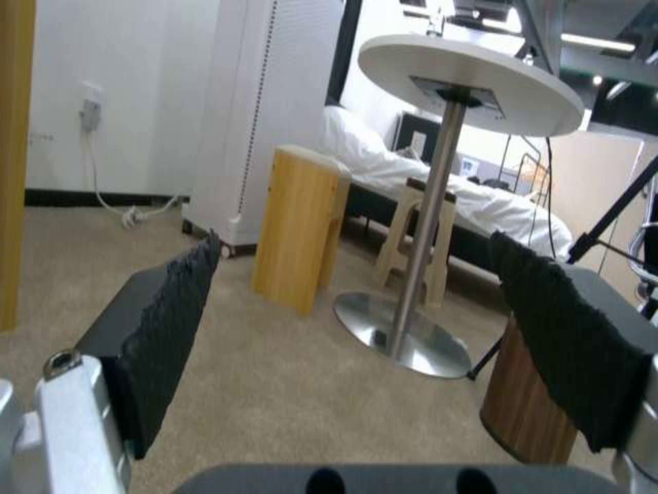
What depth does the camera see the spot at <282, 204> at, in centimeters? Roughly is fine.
about 110 centimeters
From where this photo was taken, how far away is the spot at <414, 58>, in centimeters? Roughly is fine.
about 89 centimeters
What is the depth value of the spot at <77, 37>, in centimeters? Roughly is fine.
about 125 centimeters
